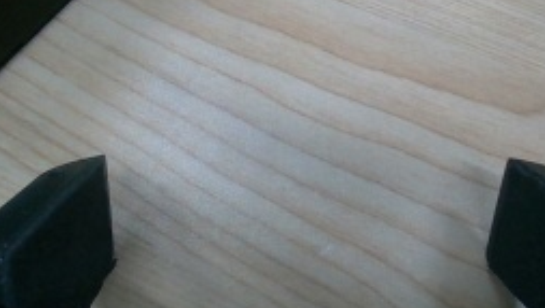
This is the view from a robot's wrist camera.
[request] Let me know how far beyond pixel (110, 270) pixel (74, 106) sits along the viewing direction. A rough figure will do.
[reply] The gap is 0.02 m.
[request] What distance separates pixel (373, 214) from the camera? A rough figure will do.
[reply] The depth is 0.11 m.
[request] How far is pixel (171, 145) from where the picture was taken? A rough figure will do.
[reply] The depth is 0.11 m.
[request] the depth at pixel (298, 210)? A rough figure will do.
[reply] 0.11 m, roughly.
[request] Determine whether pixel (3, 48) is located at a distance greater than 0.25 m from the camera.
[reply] No.
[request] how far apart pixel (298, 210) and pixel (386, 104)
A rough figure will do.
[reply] I'd say 0.04 m.
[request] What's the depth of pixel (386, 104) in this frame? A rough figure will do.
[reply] About 0.12 m from the camera.
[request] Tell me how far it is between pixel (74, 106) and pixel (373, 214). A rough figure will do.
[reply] That's roughly 0.08 m.
